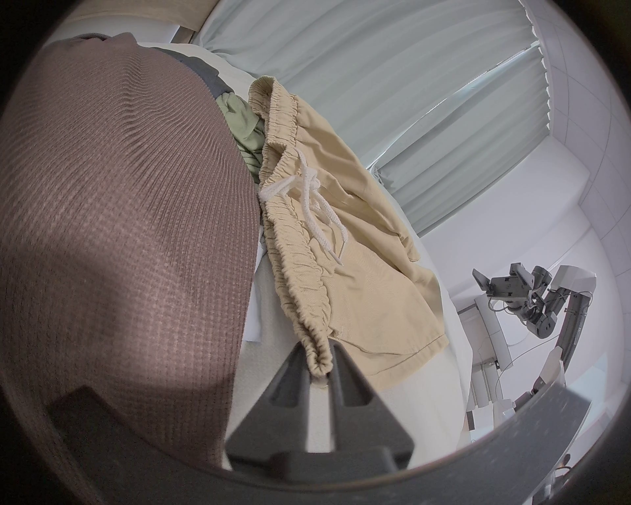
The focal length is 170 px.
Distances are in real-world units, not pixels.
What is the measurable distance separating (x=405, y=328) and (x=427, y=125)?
149.1 centimetres

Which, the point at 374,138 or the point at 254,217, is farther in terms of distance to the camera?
the point at 374,138

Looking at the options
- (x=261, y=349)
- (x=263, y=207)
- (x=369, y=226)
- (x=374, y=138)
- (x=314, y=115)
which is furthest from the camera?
(x=374, y=138)

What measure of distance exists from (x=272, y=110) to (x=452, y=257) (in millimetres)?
2382

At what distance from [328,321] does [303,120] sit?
0.597 ft

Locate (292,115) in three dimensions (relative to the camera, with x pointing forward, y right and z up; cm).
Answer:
(14.4, -2.4, 14.0)

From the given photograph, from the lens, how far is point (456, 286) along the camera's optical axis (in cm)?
170.4

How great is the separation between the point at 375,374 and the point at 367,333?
0.04m

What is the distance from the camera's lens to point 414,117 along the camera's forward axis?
90.6 cm

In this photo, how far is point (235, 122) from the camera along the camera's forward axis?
12.9cm

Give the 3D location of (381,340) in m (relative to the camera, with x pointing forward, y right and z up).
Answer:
(0.139, 0.061, -0.080)

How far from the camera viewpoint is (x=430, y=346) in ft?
0.55

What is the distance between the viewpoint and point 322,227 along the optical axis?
0.511 feet

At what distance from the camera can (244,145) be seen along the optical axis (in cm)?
13.8

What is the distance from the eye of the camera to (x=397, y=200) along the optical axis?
1.59 m

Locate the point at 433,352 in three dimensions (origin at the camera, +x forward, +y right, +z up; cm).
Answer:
(16.2, 14.5, -12.2)

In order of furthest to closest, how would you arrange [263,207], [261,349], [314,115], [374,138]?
[374,138] → [314,115] → [263,207] → [261,349]

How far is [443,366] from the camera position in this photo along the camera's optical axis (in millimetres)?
254

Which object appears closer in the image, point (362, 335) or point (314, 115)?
point (362, 335)

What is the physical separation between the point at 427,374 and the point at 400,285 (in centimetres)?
14.8

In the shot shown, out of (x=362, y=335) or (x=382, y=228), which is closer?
(x=362, y=335)

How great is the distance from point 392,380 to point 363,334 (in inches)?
2.08

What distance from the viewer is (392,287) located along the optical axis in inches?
8.54
